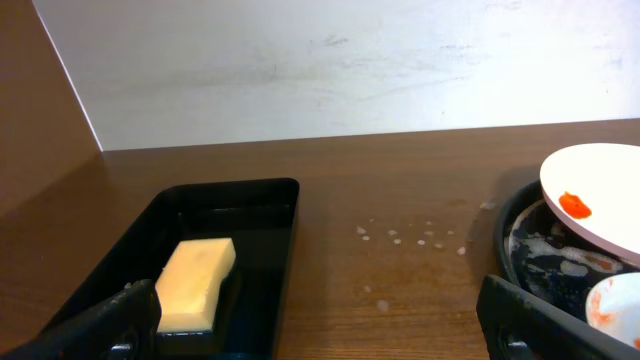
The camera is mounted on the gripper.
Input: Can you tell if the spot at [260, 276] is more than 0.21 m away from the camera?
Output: yes
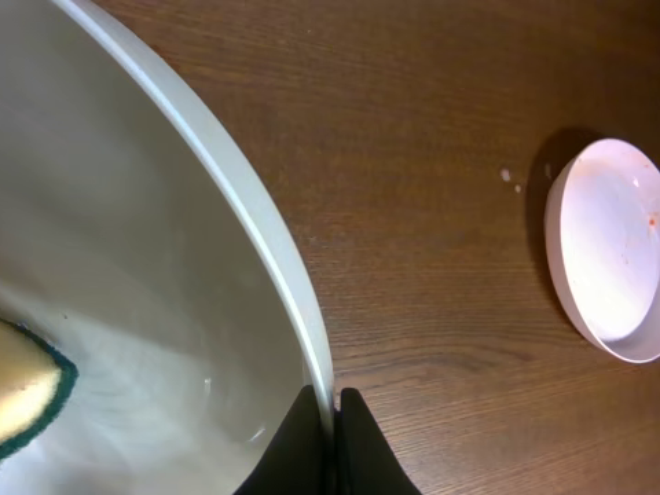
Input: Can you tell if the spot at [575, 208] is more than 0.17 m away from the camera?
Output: yes
